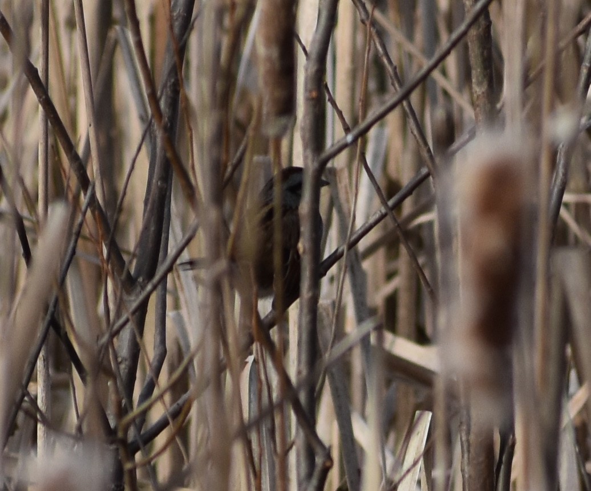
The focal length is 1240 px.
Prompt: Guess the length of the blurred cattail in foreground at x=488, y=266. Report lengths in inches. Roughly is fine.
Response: 5 in

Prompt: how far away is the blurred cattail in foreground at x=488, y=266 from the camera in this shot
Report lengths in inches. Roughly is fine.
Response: 23 in

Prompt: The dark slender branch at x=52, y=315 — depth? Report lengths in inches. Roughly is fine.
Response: 33 in

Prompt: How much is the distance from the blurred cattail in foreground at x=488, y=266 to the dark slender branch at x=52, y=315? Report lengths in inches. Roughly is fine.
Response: 15 in

